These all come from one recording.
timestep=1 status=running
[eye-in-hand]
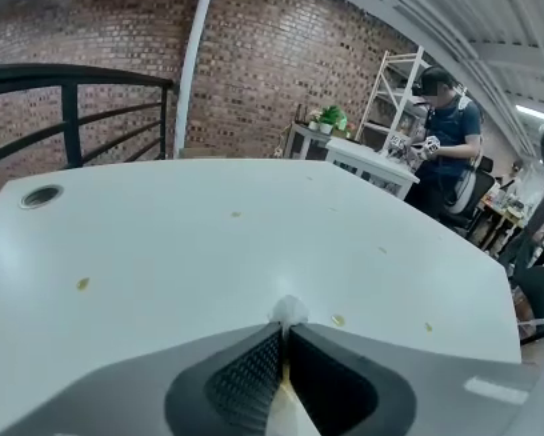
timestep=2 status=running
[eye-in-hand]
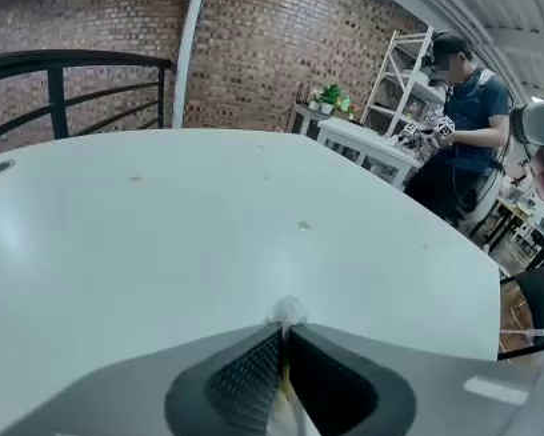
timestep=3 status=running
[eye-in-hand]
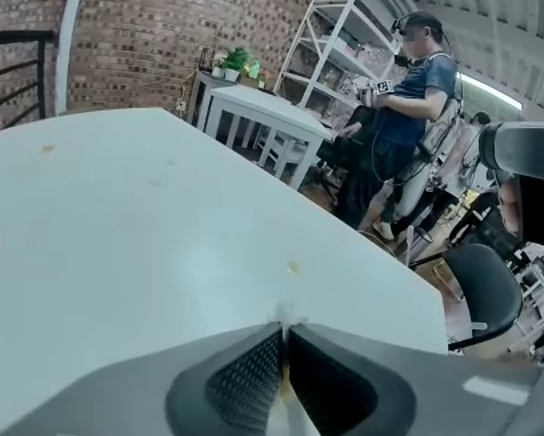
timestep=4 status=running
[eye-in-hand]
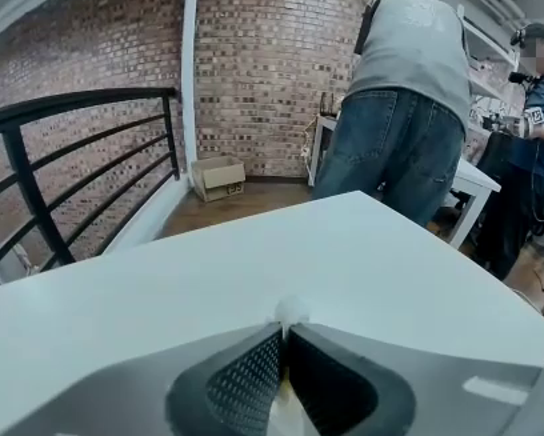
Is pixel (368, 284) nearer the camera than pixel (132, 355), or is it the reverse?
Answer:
pixel (132, 355)
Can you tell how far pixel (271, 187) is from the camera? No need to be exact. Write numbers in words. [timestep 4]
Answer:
two hundred fifteen centimetres
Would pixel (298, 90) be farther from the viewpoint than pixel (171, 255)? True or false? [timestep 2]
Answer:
true
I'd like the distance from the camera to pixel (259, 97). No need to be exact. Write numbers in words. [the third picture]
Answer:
one hundred eleven centimetres
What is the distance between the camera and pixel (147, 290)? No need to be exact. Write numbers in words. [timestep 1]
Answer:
fourteen centimetres
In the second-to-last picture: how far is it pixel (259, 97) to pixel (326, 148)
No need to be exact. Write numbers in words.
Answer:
one hundred two centimetres
